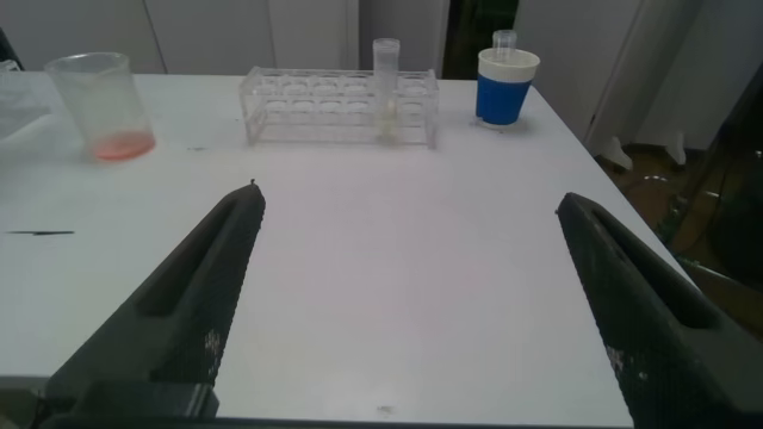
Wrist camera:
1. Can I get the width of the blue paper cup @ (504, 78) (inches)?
About 2.4in.
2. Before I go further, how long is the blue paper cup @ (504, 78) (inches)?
About 3.5in.
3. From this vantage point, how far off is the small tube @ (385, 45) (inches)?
About 17.4in.
